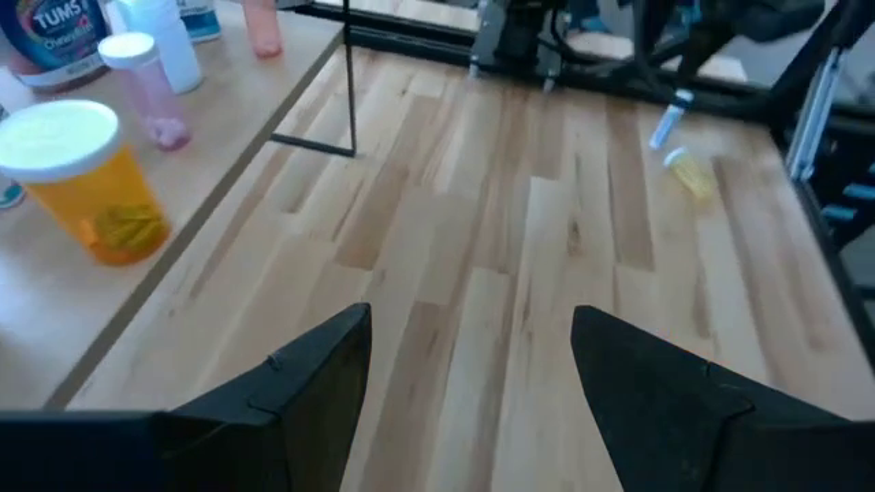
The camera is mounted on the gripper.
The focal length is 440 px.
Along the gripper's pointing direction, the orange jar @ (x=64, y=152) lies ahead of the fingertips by 7.7 cm.
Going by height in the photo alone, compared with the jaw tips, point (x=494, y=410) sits lower.
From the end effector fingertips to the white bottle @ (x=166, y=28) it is 29.7 cm.
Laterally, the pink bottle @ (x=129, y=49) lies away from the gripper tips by 17.2 cm to the left.
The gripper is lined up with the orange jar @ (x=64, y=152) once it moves 15.7 cm to the left and 3.3 cm up.
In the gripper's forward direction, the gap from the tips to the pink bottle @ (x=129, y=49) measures 15.2 cm.
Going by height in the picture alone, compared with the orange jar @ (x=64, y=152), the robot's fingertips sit lower.
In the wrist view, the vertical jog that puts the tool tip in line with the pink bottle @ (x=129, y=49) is 7.5 cm up.
